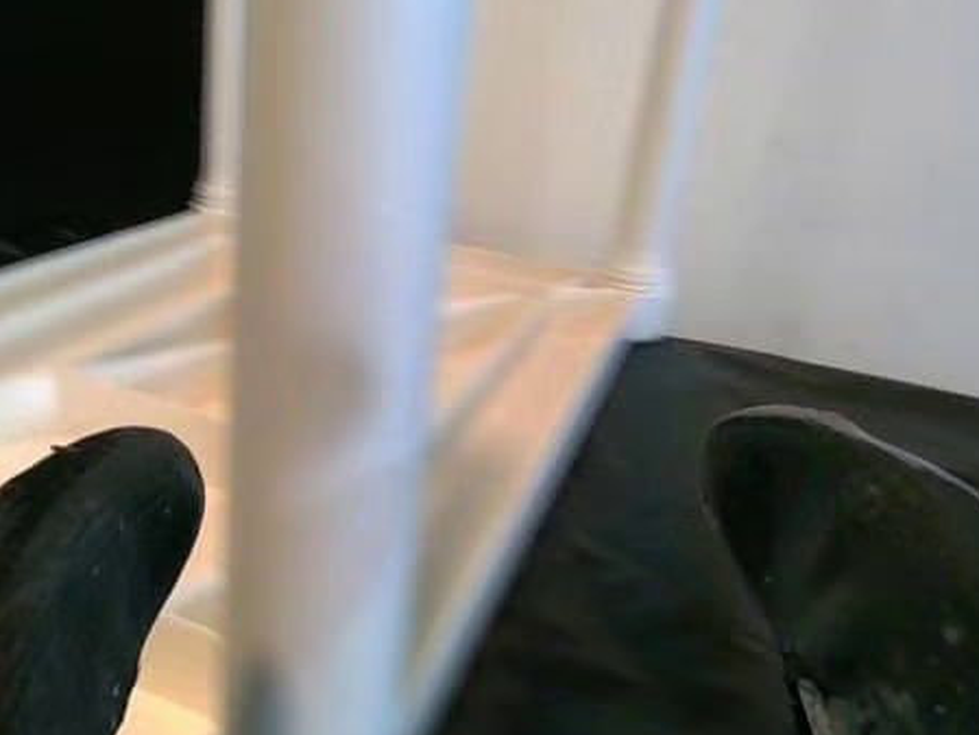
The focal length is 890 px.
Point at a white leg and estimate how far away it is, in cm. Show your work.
Position in the image: (674, 99)
Edge pixels: (648, 87), (704, 96)
Span in pixels = √((704 − 648)² + (96 − 87)²) = 57 px
Real span ≈ 3.2 cm
Distance from the camera = focal length × real span ÷ span in pixels = 890 × 3.2 ÷ 57 = 50.0 cm
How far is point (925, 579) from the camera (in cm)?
6.7
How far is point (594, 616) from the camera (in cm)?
28.6
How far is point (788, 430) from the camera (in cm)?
9.0
